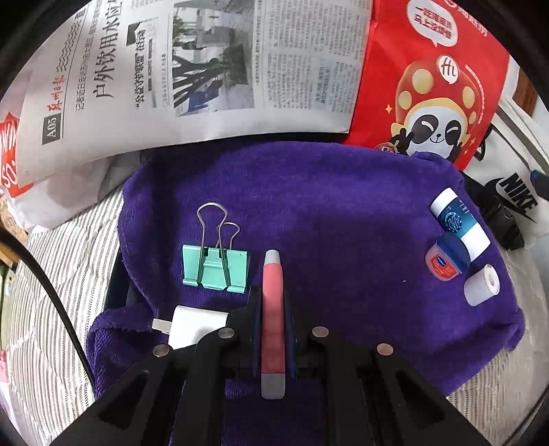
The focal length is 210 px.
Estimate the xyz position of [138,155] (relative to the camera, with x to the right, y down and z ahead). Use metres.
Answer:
(-0.146, -0.090, 0.185)

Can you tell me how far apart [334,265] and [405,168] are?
140 millimetres

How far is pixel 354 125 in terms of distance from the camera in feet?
0.559

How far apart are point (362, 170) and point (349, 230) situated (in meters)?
0.067

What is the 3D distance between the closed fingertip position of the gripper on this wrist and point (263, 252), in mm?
29

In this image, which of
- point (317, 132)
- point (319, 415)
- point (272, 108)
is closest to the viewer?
point (319, 415)

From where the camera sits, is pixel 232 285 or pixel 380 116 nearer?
pixel 232 285

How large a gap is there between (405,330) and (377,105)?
0.192 m

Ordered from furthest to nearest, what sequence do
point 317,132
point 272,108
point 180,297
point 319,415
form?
point 317,132 > point 272,108 > point 180,297 > point 319,415

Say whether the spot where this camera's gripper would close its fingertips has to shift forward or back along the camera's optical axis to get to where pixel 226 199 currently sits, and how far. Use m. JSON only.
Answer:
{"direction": "forward", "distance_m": 0.034}

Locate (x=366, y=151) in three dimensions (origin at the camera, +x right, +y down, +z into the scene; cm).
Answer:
(9.1, -8.2, 17.2)

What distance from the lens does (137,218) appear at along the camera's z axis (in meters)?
0.119

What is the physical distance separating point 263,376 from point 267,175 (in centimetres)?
14.8

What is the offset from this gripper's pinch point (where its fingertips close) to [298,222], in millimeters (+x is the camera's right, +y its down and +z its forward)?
(21, -46, 28)

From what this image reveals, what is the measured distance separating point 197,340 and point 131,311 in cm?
4.4

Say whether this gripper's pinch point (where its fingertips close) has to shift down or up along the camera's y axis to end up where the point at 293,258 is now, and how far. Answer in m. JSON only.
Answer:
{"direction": "up", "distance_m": 0.021}

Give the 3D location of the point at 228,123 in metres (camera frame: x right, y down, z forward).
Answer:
(-0.031, -0.084, 0.136)

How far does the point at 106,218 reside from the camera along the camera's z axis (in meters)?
0.162

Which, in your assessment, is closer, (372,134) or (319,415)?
(319,415)

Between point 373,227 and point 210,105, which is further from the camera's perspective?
point 373,227

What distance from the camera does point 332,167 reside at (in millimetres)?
177

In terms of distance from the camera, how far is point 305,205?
168 mm

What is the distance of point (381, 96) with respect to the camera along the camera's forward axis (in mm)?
141

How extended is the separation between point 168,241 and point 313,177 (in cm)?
13.1

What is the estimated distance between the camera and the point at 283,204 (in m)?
0.167

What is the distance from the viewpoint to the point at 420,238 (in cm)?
15.7

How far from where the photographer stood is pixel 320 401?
0.294 ft
